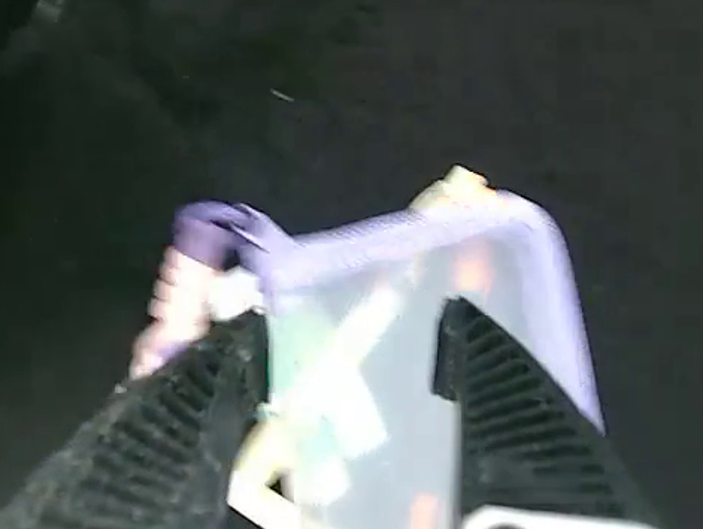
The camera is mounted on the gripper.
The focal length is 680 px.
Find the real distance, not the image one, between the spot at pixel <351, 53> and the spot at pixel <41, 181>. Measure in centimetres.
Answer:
12.3
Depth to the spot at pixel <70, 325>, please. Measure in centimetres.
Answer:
22.8
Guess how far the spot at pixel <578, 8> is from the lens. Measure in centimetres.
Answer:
28.5
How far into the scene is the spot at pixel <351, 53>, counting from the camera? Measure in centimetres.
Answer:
25.7
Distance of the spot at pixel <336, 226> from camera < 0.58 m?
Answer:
yes
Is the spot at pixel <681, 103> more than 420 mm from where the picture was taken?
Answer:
no
